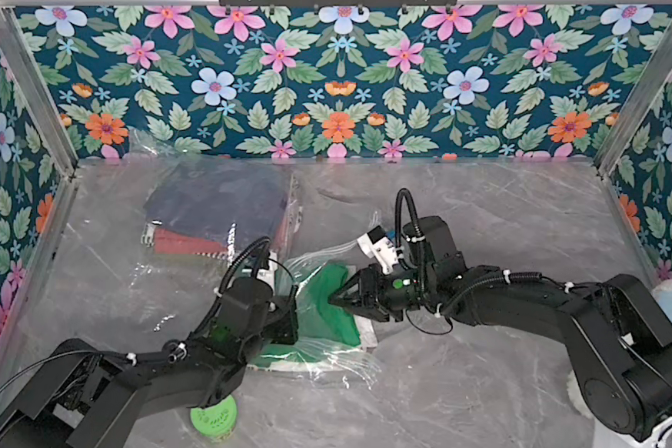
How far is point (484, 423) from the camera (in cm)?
87.6
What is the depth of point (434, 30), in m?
1.031
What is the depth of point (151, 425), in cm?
87.3
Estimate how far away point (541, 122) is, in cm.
118.4
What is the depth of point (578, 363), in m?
0.535
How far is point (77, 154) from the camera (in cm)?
125.6
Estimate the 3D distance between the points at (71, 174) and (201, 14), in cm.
49.3
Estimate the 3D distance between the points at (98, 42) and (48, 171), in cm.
32.7
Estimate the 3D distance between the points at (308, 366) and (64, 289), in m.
0.481
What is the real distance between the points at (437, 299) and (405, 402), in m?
0.232
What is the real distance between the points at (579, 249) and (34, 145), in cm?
110.0
